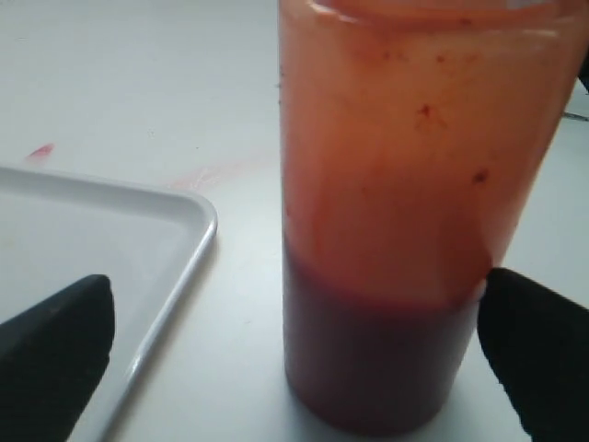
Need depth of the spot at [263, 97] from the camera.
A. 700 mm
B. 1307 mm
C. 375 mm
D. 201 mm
C.
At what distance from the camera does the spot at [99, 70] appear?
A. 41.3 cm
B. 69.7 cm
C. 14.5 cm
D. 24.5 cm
A.
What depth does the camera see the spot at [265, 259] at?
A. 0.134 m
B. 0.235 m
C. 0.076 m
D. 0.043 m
B.
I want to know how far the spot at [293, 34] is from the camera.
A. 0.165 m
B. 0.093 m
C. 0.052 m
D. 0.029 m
B.
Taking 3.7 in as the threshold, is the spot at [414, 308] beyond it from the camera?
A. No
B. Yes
B.
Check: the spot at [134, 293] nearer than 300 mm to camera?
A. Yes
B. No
A.
